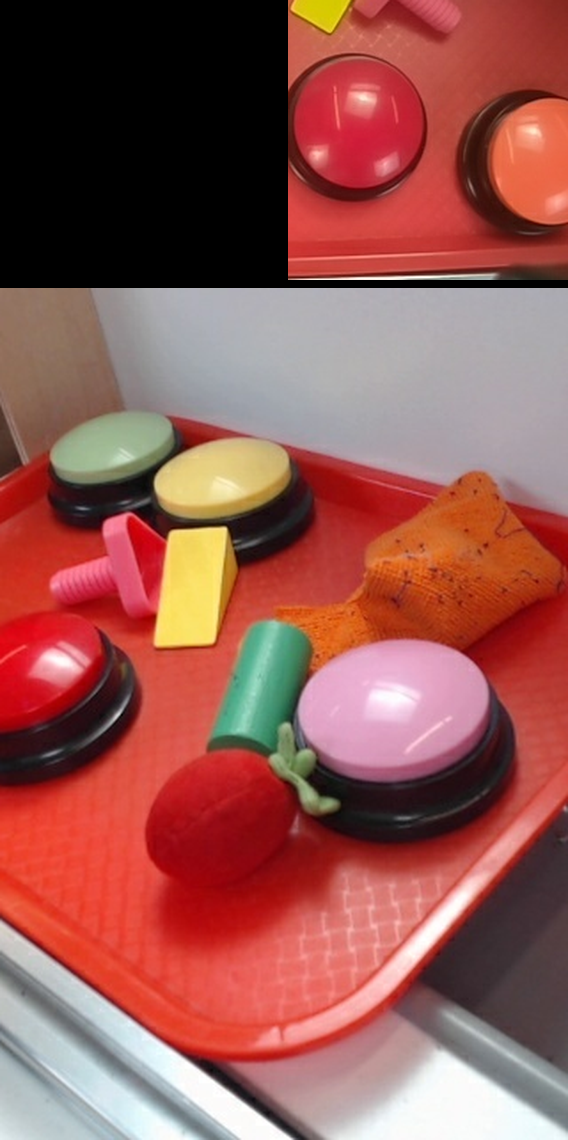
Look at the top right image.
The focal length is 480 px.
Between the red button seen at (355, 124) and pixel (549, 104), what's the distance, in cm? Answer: Around 10.9 centimetres.
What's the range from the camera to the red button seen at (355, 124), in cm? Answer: Around 25.4 centimetres.
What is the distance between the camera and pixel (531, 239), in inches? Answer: Around 11.8 inches.
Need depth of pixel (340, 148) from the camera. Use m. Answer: Around 0.253 metres.
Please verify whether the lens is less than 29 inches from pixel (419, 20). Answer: Yep.
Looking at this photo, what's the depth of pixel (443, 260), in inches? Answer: Around 10.9 inches.
